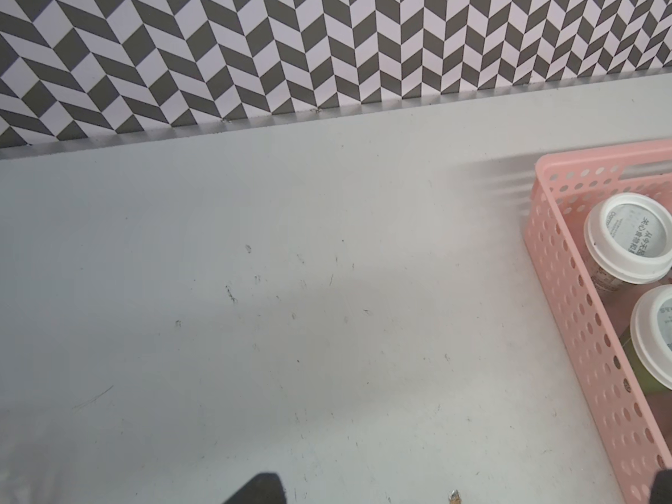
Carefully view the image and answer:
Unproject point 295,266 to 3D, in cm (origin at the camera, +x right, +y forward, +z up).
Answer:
(-3.1, 36.4, -1.3)

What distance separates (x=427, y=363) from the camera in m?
0.298

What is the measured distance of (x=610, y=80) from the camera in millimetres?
467

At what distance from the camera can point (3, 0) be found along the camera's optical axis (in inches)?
15.25

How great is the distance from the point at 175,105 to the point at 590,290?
438mm

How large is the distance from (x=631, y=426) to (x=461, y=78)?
0.401 meters

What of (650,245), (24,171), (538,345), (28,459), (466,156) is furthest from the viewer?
(24,171)

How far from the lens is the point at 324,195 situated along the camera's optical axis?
40.0 centimetres

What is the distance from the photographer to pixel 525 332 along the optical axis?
0.296 meters

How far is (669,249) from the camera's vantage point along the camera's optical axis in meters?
0.232

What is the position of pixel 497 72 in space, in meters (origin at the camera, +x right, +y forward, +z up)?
(0.204, 0.452, 0.214)

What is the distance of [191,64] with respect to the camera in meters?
0.431

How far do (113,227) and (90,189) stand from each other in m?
0.051

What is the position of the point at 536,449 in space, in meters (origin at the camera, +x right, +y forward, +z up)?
(0.147, 0.253, -0.138)

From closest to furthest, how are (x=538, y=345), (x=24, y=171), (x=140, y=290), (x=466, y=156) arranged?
(x=538, y=345), (x=140, y=290), (x=466, y=156), (x=24, y=171)

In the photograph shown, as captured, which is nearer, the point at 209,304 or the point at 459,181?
the point at 209,304

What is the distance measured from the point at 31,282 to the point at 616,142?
581 mm

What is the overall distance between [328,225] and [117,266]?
0.176m

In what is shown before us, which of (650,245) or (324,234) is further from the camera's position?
(324,234)

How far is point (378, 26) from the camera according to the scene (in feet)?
1.330

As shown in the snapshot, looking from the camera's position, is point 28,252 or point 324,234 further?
point 28,252

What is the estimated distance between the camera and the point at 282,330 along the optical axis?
0.334 metres

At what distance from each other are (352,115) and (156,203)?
0.211 meters
